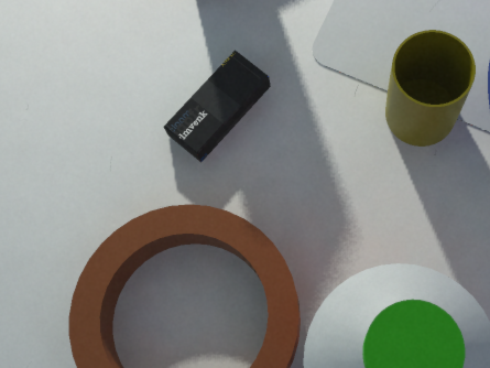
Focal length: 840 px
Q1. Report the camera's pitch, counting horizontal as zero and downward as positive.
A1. around 73 deg

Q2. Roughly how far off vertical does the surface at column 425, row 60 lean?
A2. around 1 deg

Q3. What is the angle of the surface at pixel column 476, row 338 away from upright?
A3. around 35 deg

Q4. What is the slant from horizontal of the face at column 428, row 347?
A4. around 0 deg

